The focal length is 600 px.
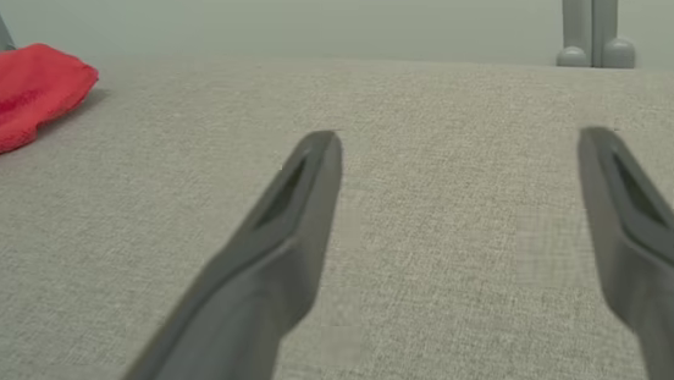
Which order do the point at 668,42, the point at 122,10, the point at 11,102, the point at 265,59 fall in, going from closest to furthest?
1. the point at 11,102
2. the point at 265,59
3. the point at 668,42
4. the point at 122,10

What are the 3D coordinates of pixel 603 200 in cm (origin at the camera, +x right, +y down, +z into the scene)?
(3.9, 0.2, 8.5)

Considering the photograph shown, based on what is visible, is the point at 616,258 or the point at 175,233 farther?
the point at 175,233

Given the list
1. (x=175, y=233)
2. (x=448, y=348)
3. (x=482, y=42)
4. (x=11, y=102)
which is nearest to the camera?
(x=448, y=348)

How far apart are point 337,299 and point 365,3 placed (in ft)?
1.884

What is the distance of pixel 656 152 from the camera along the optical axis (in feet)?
0.970

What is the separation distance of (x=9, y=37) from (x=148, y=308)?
0.966m

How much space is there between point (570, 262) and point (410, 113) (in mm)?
161

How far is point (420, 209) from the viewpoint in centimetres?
29.7

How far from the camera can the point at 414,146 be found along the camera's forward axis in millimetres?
345

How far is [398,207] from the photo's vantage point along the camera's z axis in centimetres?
30.3

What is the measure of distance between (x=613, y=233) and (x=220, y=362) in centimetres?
5.3

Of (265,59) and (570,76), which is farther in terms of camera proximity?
(265,59)

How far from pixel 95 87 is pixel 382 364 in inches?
14.98

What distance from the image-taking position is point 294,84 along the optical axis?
0.450m

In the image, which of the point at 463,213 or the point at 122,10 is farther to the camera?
the point at 122,10

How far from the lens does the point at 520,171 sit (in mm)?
304

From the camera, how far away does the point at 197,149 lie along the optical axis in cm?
39.3

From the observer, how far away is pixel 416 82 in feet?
1.374

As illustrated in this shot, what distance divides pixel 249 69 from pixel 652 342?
0.449 metres

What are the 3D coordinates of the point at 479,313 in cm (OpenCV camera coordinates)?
(5.7, 4.9, 24.1)

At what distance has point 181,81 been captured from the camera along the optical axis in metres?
0.499

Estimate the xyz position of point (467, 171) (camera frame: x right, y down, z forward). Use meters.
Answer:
(0.069, -0.009, 0.314)
